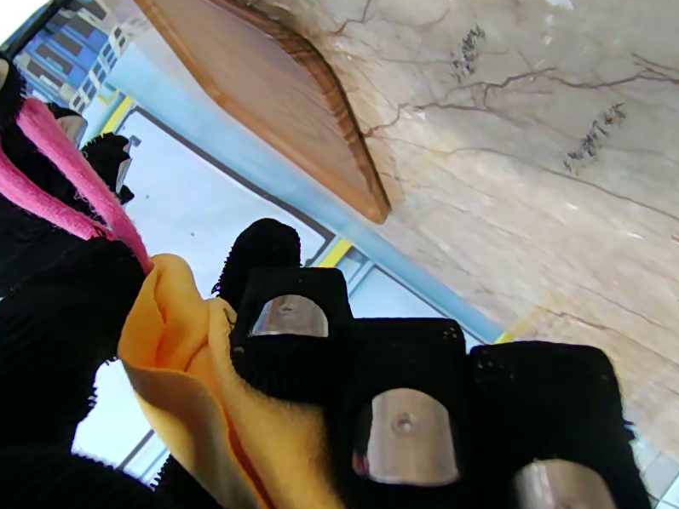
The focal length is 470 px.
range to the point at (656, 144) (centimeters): 14.8
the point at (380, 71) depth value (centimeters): 23.8
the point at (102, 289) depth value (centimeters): 7.9
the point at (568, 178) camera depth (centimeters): 19.5
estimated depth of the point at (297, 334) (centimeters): 6.6
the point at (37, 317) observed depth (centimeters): 6.5
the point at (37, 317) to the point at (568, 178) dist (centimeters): 19.2
